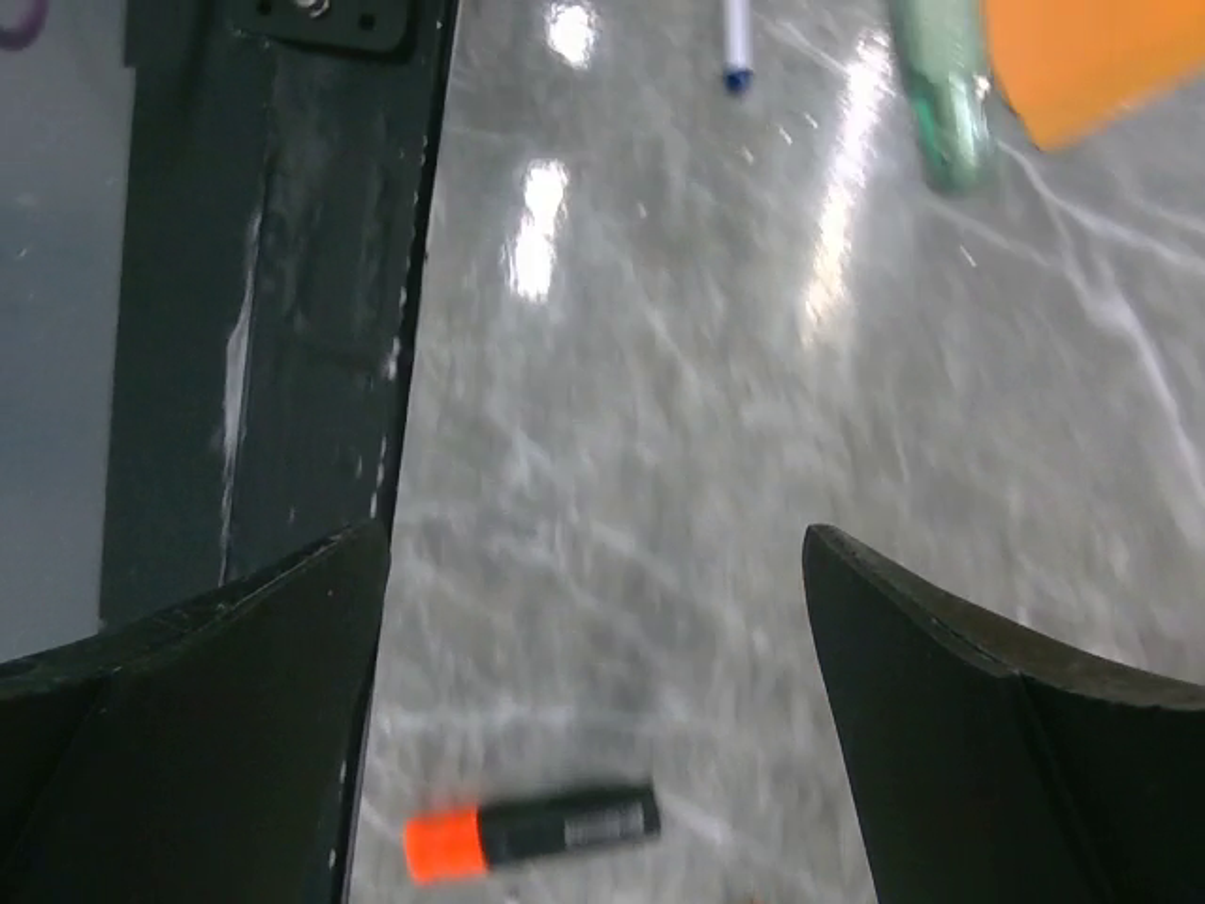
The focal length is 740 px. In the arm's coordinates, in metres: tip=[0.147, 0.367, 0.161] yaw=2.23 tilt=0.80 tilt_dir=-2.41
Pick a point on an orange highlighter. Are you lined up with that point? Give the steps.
Orange highlighter: at (454, 846)
Spot straight below the gripper: (634, 465)
Gap right in the image: about -0.073 m
Gap up in the image: about -0.157 m
Image right, in the arm's axes = (cos(yaw), sin(yaw)) = (cos(2.23), sin(2.23)) = (-0.612, 0.790)
Image up, in the arm's axes = (-sin(yaw), cos(yaw)) = (-0.790, -0.612)
Move = gap right * image right + gap up * image up = -0.073 * (-0.612, 0.790) + (-0.157) * (-0.790, -0.612) = (0.169, 0.038) m
New position = tip + move = (0.147, 0.367) + (0.169, 0.038) = (0.316, 0.405) m
Distance to move = sqrt(0.169^2 + 0.038^2) = 0.173 m
Lined up (within 0.02 m)? 0.173 >= 0.02, so no
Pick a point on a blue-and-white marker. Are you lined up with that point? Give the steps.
Blue-and-white marker: at (739, 61)
Spot straight below the gripper: (634, 465)
Gap right in the image: about 0.038 m
Gap up in the image: about 0.147 m
Image right, in the arm's axes = (cos(yaw), sin(yaw)) = (cos(2.23), sin(2.23)) = (-0.612, 0.790)
Image up, in the arm's axes = (-sin(yaw), cos(yaw)) = (-0.790, -0.612)
Move = gap right * image right + gap up * image up = 0.038 * (-0.612, 0.790) + 0.147 * (-0.790, -0.612) = (-0.139, -0.060) m
New position = tip + move = (0.147, 0.367) + (-0.139, -0.060) = (0.008, 0.307) m
Distance to move = sqrt((-0.139)^2 + (-0.060)^2) = 0.151 m
Lined up (within 0.02 m)? 0.151 >= 0.02, so no
